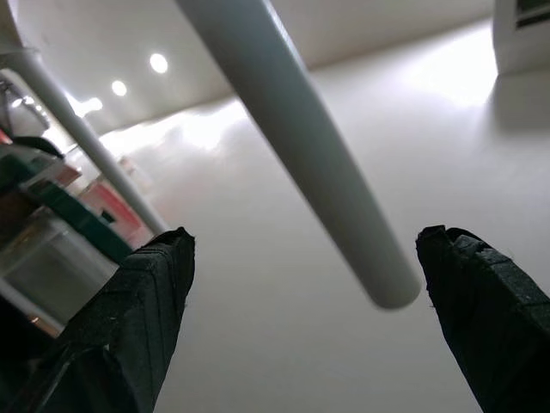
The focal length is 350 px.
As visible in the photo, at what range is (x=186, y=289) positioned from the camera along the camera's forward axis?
9.6cm

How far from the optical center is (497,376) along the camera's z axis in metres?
0.070

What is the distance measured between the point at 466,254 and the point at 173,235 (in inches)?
3.07

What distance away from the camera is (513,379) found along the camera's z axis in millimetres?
67

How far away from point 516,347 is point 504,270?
0.051ft

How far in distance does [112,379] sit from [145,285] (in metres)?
0.018

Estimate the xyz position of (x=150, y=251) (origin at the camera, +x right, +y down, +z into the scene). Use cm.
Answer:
(-3.1, 1.2, 8.6)

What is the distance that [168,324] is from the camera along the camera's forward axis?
0.082m

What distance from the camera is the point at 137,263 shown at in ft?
0.260

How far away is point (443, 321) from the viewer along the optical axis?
0.091 metres

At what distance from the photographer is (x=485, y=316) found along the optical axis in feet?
0.241

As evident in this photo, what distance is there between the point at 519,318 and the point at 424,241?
0.126 feet

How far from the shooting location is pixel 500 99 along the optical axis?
0.833 m

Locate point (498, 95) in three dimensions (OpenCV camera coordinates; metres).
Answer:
(0.555, -0.269, 0.846)

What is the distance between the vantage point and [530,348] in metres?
0.062

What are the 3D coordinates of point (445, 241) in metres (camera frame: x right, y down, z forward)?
(0.045, 0.010, 0.091)
